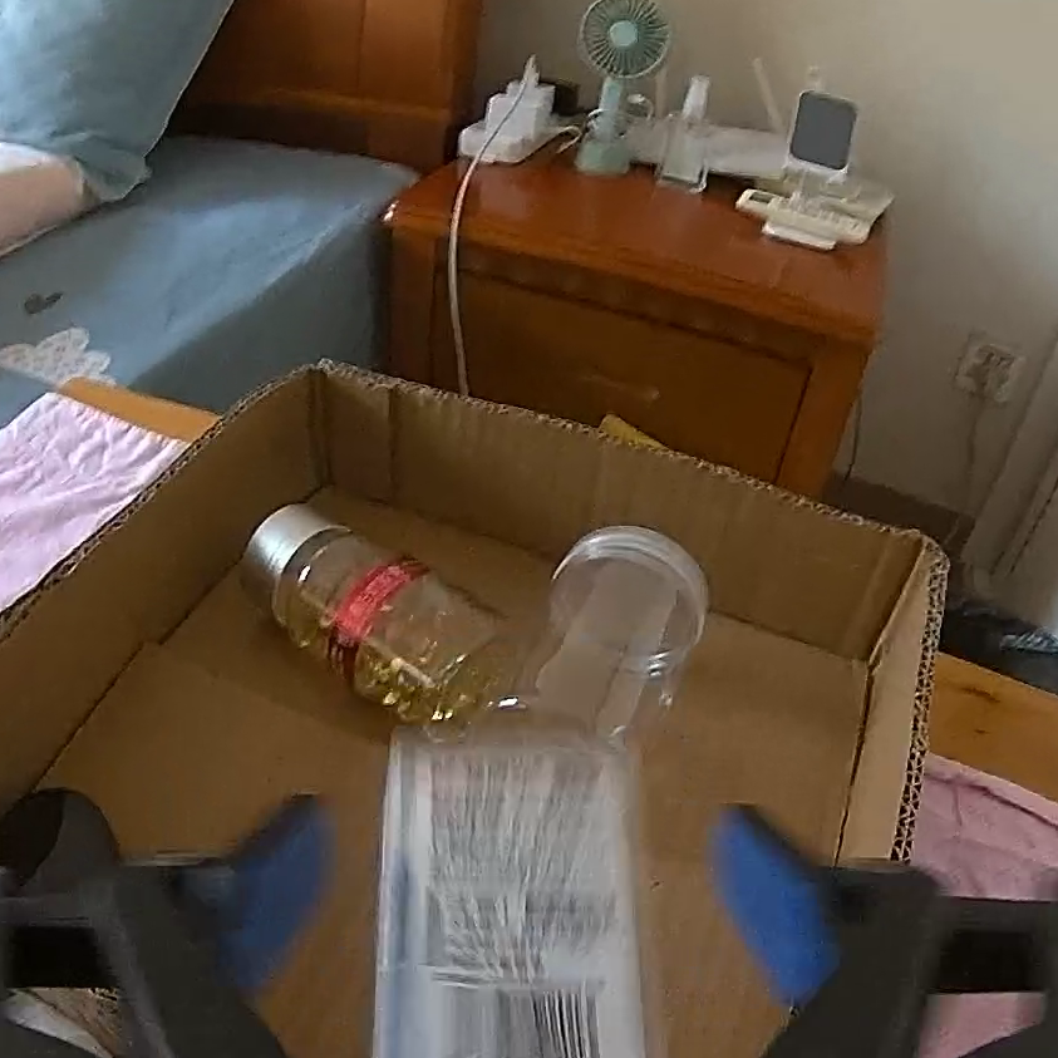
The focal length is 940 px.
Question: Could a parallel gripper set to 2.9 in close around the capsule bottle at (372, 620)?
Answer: yes

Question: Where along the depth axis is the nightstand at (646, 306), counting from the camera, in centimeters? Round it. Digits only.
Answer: 82

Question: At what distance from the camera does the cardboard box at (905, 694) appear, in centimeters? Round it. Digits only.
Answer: 27

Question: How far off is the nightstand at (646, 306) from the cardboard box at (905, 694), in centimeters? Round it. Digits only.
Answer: 63

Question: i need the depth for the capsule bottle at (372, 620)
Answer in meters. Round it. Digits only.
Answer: 0.28

